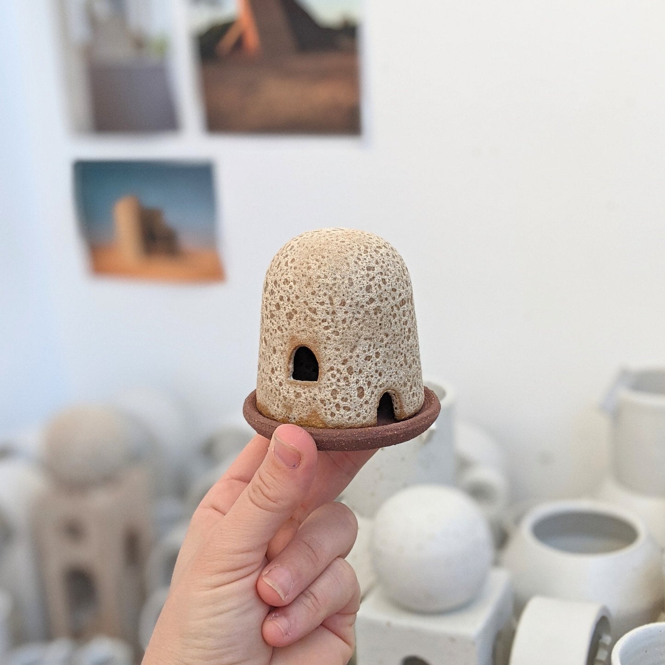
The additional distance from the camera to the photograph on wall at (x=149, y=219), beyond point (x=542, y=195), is 0.247 m.
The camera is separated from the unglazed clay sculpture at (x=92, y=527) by 1.094 m.
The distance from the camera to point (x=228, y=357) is 1.207 m.
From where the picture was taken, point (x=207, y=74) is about 1.147 m away.
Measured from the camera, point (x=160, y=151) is 1.194 m away.
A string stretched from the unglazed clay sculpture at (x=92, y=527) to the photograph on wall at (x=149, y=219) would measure 0.316 m.
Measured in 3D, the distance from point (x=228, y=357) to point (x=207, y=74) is 0.274 m.
